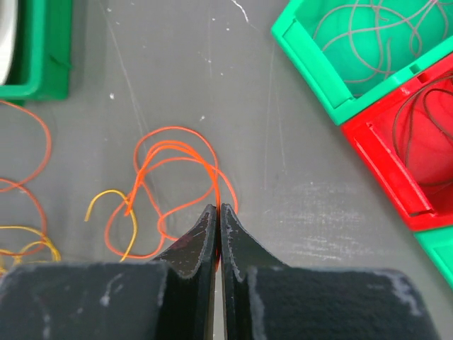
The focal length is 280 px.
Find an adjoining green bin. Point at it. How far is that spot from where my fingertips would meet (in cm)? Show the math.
Where the fingertips would meet: pixel (219, 210), depth ≈ 14.9 cm
Adjoining green bin: pixel (38, 77), depth ≈ 27.2 cm
Forward = object depth − fingertip depth = 27.2 − 14.9 = 12.3 cm
Right of the fingertips ≈ -18.3 cm
Down from the fingertips ≈ -11.4 cm
Straight-line distance = √(forward² + right² + down²) = √(12.3² + (-18.3)² + (-11.4)²) = 24.8 cm
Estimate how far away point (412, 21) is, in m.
0.292
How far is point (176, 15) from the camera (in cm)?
32.5
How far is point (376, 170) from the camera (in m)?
0.258
